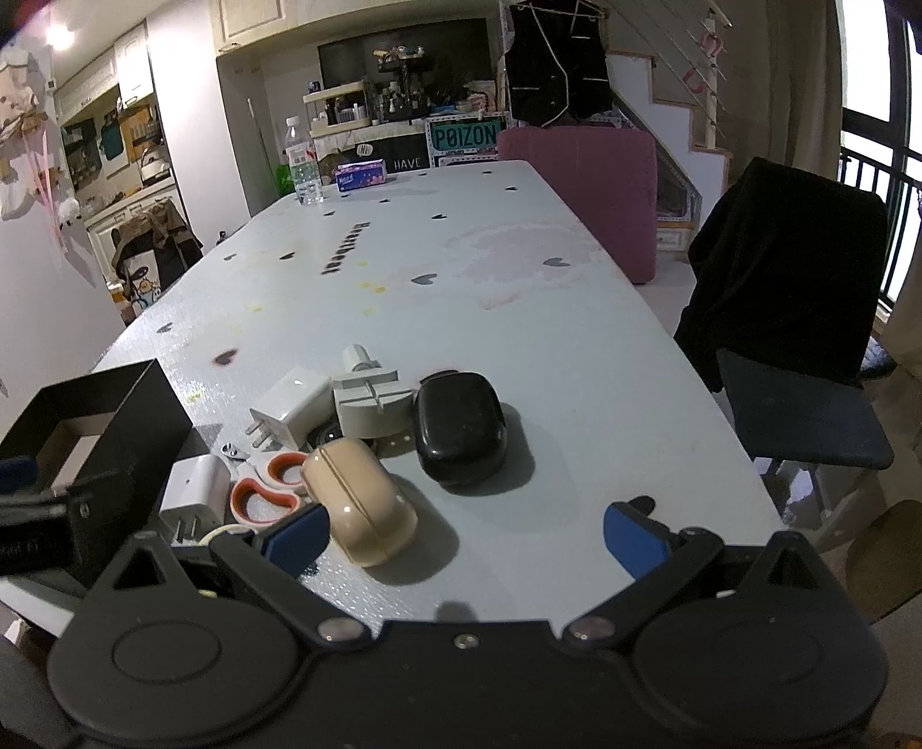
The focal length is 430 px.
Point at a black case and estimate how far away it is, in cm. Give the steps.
Pixel: (461, 430)
Edge pixels: (413, 433), (505, 423)
Apparent size = √((505 − 413)² + (433 − 423)²) = 93 px
True size ≈ 5.1 cm
Distance from the camera = focal length × true size / apparent size = 430 × 5.1 / 93 = 23.6 cm
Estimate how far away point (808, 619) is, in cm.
4.5
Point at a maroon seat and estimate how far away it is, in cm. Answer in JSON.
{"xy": [582, 185], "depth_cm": 162.5}
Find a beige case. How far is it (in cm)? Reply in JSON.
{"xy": [361, 502], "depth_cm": 18.2}
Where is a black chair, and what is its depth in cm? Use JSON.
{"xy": [796, 358], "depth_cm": 74.1}
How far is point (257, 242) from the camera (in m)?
0.696
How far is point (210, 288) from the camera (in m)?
0.551
